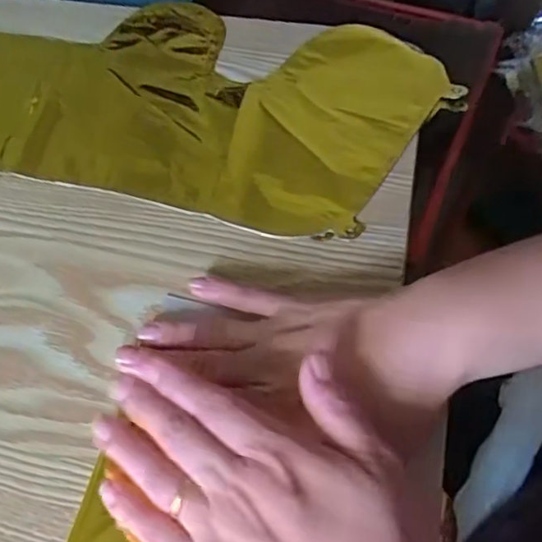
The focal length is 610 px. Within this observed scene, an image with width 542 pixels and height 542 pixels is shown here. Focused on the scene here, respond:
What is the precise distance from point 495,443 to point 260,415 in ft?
0.98

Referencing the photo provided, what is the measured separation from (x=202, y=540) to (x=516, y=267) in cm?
19.2

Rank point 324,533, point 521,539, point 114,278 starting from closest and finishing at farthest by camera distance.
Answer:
1. point 324,533
2. point 114,278
3. point 521,539

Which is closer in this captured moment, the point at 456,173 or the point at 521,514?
the point at 521,514

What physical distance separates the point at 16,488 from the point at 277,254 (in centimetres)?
19.7

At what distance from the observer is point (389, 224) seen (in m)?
0.39

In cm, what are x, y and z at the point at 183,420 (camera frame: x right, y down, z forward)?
(-4.0, 6.6, 27.1)

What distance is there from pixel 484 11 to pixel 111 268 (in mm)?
2061

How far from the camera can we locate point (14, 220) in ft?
1.29

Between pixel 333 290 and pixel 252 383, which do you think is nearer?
pixel 252 383

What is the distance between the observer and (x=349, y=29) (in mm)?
497

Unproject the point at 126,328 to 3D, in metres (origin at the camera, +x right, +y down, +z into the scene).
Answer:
(-0.086, 0.033, 0.352)

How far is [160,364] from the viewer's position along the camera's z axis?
11.43 inches

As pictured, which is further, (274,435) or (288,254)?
(288,254)

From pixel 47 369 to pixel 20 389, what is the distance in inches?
0.69

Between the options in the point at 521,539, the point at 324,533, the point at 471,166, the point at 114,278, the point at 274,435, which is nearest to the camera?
the point at 324,533

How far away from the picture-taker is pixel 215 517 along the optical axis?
0.817 ft

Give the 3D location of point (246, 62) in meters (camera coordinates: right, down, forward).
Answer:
(-0.020, -0.167, 0.480)

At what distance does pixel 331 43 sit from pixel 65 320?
11.98 inches

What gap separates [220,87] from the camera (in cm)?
46.2

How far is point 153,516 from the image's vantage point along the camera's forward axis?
0.26 meters

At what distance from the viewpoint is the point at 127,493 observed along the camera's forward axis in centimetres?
26.8

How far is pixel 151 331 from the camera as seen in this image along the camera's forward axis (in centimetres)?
34.0
